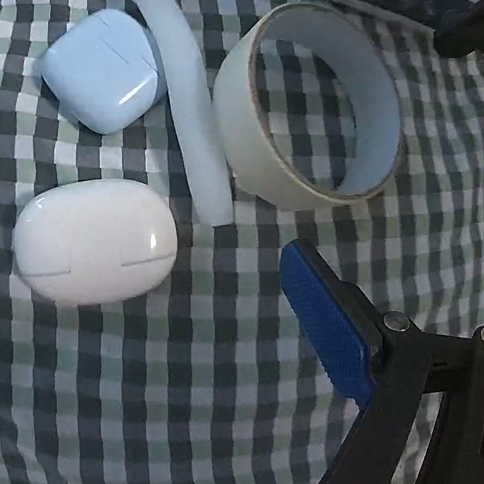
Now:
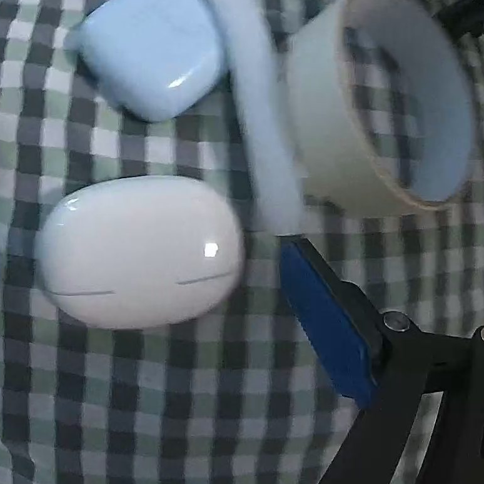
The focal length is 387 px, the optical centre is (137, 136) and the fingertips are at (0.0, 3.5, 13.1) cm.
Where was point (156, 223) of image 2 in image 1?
[103, 217]
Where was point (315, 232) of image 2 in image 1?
[249, 223]
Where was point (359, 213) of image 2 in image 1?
[289, 206]
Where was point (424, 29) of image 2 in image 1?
[351, 39]
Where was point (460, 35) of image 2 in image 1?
[404, 40]
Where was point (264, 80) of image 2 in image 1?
[195, 94]
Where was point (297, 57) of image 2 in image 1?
[222, 73]
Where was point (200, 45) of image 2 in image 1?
[143, 67]
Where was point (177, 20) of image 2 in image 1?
[124, 46]
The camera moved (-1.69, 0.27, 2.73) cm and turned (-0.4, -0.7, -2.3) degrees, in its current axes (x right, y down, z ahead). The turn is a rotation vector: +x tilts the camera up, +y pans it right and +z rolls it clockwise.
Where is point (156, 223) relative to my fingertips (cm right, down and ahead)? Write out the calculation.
Match in image 1: (103, 217)
Lens distortion: small
Without the rotation = (103, 217) rotated by (0.4, 0.7, 2.3) degrees = (105, 213)
Shift in x = 105 - 156 = -51 px
Pixels from centre = 105 - 137 = -32 px
Depth = (focal length * move right - pixels from centre * move ahead) / shift = (387 * (-1.69) - (-32) * 2.73) / (-51) = (-654.03 - (-87.36)) / (-51) = -566.67 / (-51) = 11.1 cm
Right of the camera = (x - centre x) * depth / focal length = (156 - 137) * 11.1 / 387 = 0.5 cm
Down from the camera = (y - centre y) * depth / focal length = (223 - 136) * 11.1 / 387 = 2.5 cm
Offset = (right, down, depth) - fingertips = (0.5, 2.5, 11.1) - (0.0, 3.5, 13.1) = (0.5, -1.0, -2.0) cm
Between the fingers? maybe
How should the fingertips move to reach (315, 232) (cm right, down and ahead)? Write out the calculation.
Match in image 1: (249, 223)
Lens distortion: too large to triangulate
Depth by eye: about 12.4 cm
Right of the camera: about 6.3 cm
Down from the camera: about 3.4 cm
Offset = (right, down, depth) - fingertips = (6.3, 3.4, 12.4) - (0.0, 3.5, 13.1) = (6.3, -0.1, -0.7) cm
Between the fingers? no
